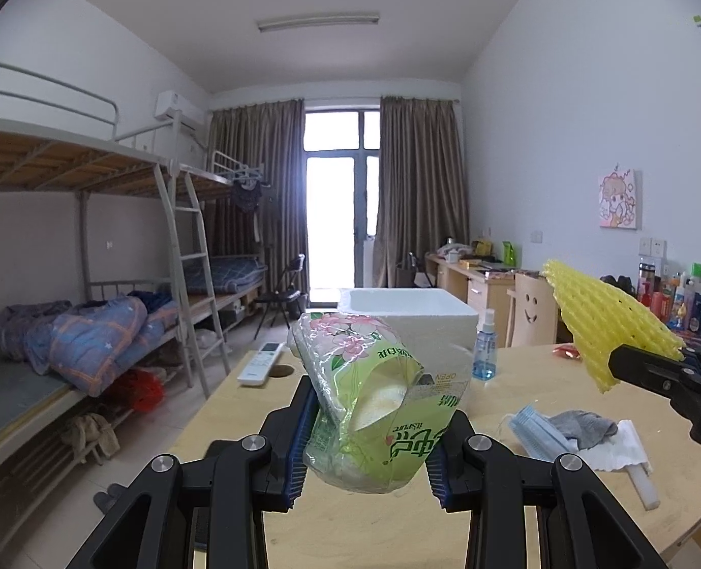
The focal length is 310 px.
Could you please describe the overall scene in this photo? This is a dormitory-style room with metal bunk beds along the left wall and desks along the right. Brown curtains frame a bright glass door at the far end. In the foreground, black gripper jaws hold a green and white plastic package above a light wooden table.
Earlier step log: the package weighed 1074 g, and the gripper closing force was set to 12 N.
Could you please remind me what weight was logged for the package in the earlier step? The logged weight of the package was 1074 g.
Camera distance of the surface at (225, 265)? The camera is 11 feet from the surface at (225, 265).
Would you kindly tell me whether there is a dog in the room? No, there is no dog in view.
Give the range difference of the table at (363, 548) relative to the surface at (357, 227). I'd say -12 feet.
